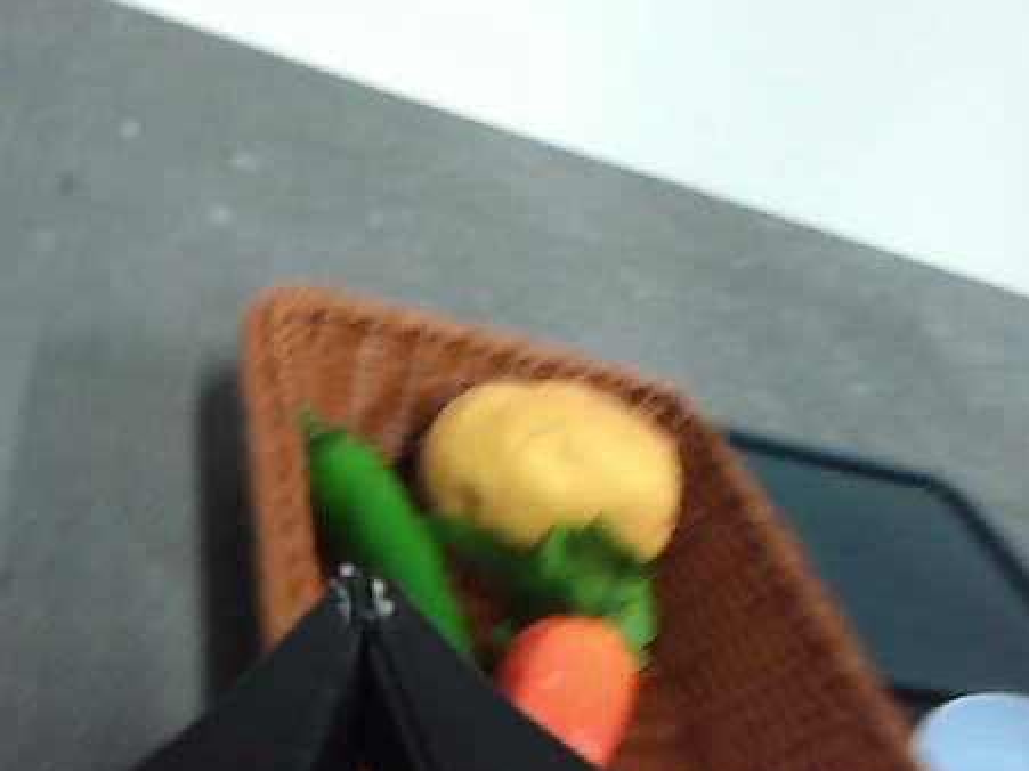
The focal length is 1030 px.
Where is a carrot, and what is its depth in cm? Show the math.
Pixel: (566, 671)
Edge pixels: (521, 632), (628, 714)
Size in pixels = sqrt((628 - 521)^2 + (714 - 632)^2) = 135 px
True size ≈ 3.6 cm
Distance from the camera = focal length * true size / size in pixels = 1030 * 3.6 / 135 = 27.5 cm
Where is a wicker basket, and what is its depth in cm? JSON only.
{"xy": [765, 705], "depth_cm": 33.0}
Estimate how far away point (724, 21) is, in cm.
78.3
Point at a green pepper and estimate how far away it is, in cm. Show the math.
Pixel: (370, 523)
Edge pixels: (347, 560), (419, 516)
Size in pixels = sqrt((419 - 347)^2 + (560 - 516)^2) = 84 px
True size ≈ 2.7 cm
Distance from the camera = focal length * true size / size in pixels = 1030 * 2.7 / 84 = 33.1 cm
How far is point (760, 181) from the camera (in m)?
0.885
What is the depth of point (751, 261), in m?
0.787
